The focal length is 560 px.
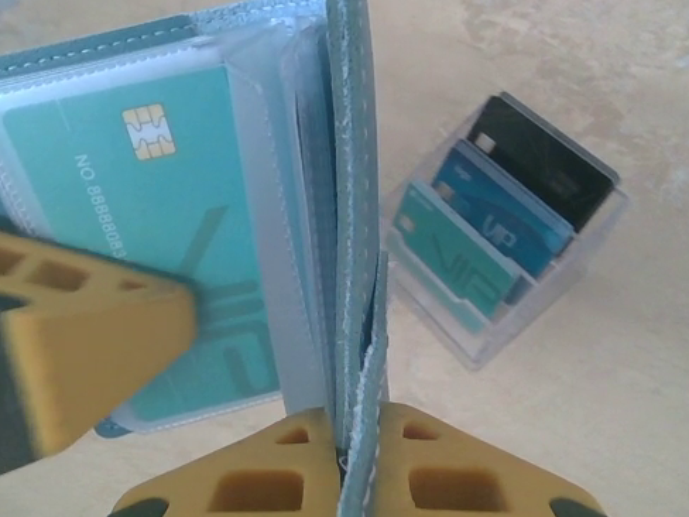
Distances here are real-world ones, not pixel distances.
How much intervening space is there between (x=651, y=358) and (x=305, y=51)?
29.9 cm

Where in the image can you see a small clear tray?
(549, 280)

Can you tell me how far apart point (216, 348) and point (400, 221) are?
8.92 inches

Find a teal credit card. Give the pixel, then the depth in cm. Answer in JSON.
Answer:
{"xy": [133, 202], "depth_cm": 11.9}

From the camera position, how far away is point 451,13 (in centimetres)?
45.1

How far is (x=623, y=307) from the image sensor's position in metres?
0.331

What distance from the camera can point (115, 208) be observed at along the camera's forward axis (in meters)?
0.119

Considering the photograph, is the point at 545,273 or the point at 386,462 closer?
the point at 386,462

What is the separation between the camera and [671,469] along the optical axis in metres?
0.293

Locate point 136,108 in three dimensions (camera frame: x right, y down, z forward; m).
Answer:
(-0.041, -0.030, 0.109)

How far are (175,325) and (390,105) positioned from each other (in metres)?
0.334

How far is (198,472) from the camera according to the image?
0.072 meters

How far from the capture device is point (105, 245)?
123 millimetres

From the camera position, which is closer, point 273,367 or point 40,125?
point 40,125

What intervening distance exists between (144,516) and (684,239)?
363 mm

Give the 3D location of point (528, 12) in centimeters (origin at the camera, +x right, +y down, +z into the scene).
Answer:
(14.8, -19.8, 43.5)

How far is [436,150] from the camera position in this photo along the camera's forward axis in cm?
33.8

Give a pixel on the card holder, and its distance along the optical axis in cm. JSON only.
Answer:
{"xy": [348, 110], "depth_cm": 7.4}

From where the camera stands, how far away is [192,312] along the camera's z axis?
0.131m
